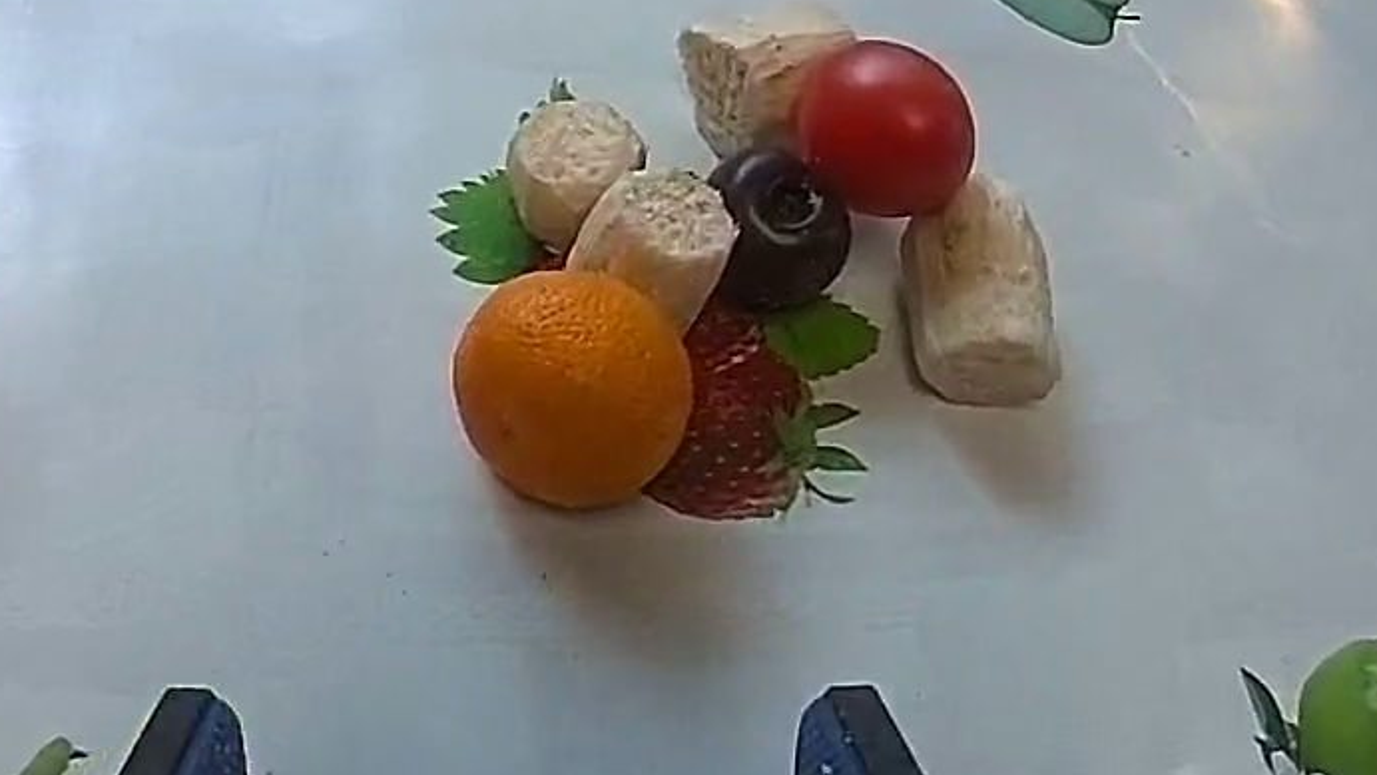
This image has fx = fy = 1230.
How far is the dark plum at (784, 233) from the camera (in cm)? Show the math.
Actual size ≈ 2.8 cm
Edge pixels: (775, 148), (793, 308)
Size in the image = √((793 - 775)² + (308 - 148)²) = 161 px
Depth = focal length × actual size / size in the image = 1230 × 2.8 / 161 = 21.4 cm
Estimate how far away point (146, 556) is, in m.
0.176
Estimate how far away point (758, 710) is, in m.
0.176
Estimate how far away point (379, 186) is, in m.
0.221
